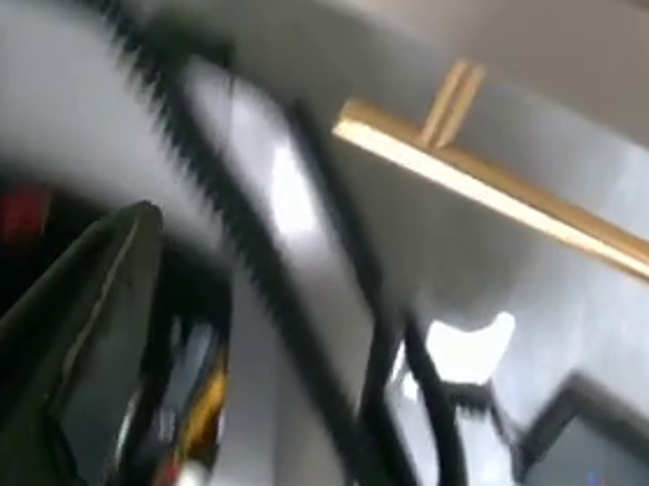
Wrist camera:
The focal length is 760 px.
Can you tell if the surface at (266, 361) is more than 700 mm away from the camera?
No.

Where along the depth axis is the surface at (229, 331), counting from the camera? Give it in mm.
Its depth is about 465 mm.

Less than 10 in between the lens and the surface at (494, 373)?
No.

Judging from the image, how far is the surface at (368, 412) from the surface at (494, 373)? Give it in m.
Around 0.264 m, point to point.

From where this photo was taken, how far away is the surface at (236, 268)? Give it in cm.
Approximately 43.7 cm.

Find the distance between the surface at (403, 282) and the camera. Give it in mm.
Around 684 mm.

